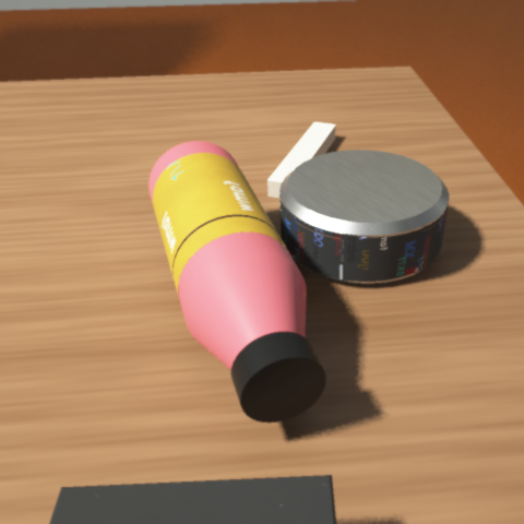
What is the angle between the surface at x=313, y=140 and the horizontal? 0 degrees
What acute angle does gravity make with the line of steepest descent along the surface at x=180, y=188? 59 degrees
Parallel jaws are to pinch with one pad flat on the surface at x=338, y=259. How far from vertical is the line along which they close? 90 degrees
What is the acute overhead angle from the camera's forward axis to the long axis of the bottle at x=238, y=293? 14 degrees
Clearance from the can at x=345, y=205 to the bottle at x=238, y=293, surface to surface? 1.0 centimetres
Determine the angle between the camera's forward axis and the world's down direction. 54 degrees
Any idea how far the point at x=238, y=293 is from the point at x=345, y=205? 8.7 centimetres
